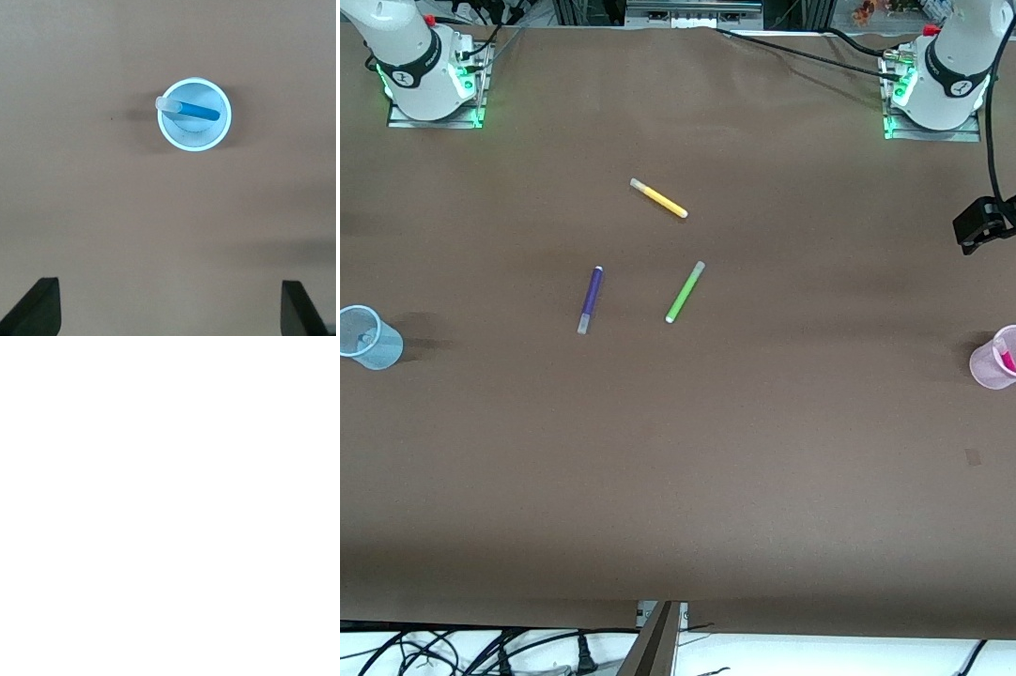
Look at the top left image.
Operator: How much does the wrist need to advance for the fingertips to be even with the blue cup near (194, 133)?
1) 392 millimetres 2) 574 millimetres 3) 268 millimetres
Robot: 1)
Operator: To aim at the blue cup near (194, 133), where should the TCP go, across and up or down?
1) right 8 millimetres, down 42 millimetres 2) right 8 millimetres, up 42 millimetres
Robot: 2)
